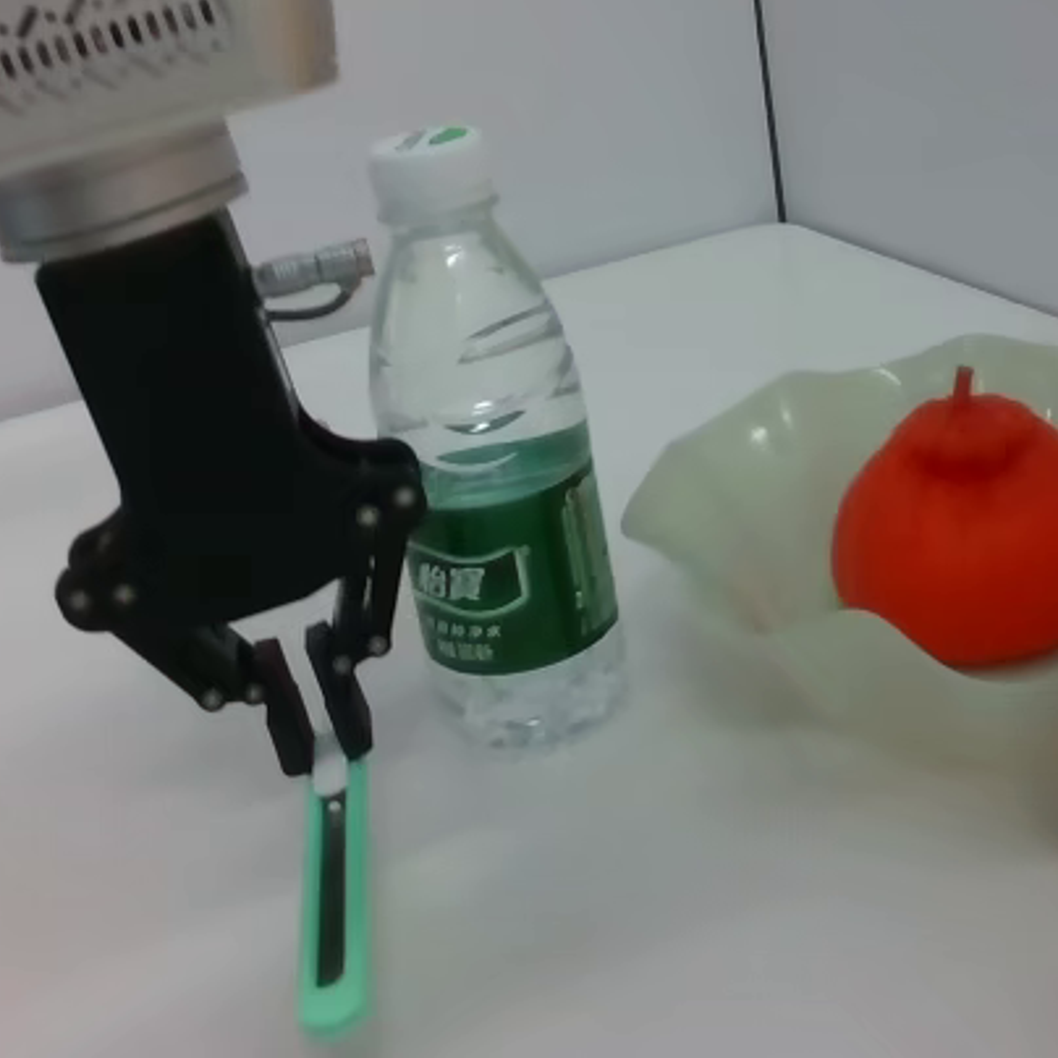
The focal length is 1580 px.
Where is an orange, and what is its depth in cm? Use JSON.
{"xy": [972, 517], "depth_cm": 46.0}
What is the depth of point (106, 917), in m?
0.422
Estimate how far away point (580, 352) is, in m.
0.791
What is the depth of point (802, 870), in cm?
40.1
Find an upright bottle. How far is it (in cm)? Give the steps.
Position in the image: (488, 483)
Opposite edges: (421, 132), (550, 742)
Size in the image = sqrt((550 - 421)^2 + (742 - 132)^2) = 623 px
Actual size: about 17.9 cm
Distance from the camera = focal length * actual size / size in the image = 1580 * 17.9 / 623 = 45.4 cm
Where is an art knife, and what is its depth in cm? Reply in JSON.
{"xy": [331, 902], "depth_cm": 39.4}
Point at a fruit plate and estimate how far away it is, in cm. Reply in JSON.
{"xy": [721, 488], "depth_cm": 52.3}
